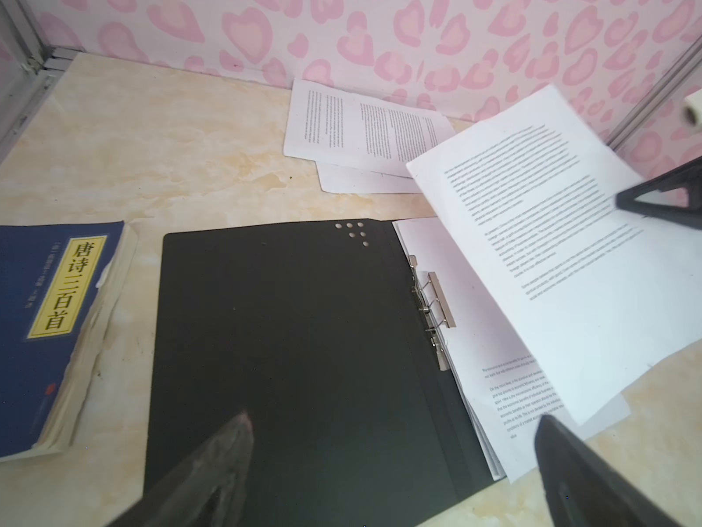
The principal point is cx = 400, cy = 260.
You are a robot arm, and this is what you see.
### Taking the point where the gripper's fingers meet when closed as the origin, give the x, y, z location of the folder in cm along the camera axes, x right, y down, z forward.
(-11.1, 2.1, 19.4)

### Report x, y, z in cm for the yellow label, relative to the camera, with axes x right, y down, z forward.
(-26.9, 4.9, 23.2)

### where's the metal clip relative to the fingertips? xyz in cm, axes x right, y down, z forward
(6.0, -0.9, 25.1)

